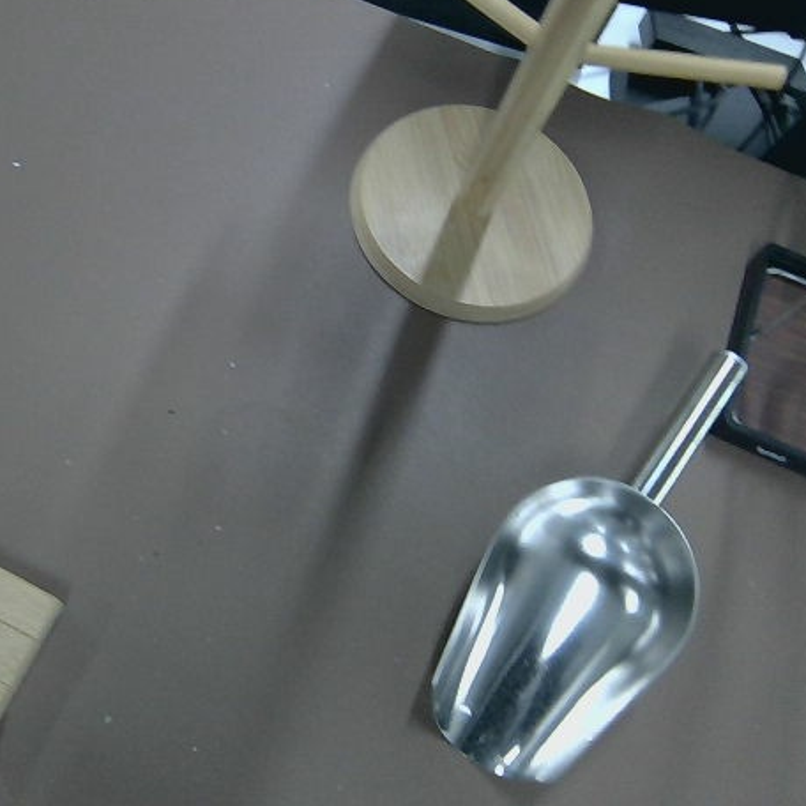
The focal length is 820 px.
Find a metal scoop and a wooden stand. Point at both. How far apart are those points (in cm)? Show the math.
Metal scoop: pixel (564, 640), depth ≈ 39.0 cm
Wooden stand: pixel (471, 216), depth ≈ 49.2 cm
Difference in the image plane ≈ 22.4 cm
Depth difference = 49.2 - 39.0 = 10.2 cm
Distance = sqrt(difference in the image plane^2 + depth difference^2) = sqrt(22.4^2 + 10.2^2) = 24.6 cm
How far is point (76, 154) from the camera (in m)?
0.500
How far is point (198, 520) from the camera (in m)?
0.422
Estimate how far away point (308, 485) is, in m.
0.434
